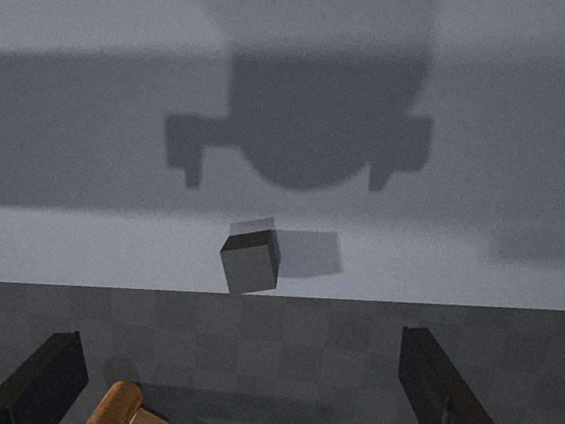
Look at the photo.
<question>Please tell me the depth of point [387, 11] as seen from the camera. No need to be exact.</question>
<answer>163mm</answer>
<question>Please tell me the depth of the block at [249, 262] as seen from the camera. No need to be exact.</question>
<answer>173mm</answer>
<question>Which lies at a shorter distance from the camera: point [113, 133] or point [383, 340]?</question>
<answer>Point [113, 133]</answer>
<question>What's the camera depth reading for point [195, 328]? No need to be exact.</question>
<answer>215mm</answer>
